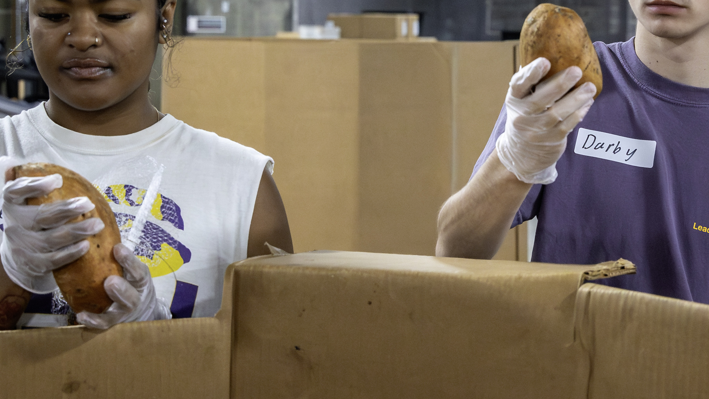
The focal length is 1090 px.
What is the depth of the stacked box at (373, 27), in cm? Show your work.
Edge pixels: (327, 19), (418, 19)
Real size ≈ 37.8 cm
Size in the image = 418 − 327 = 91 px
Distance from the camera = focal length × real size ÷ size in the image = 1090 × 37.8 ÷ 91 = 452.8 cm
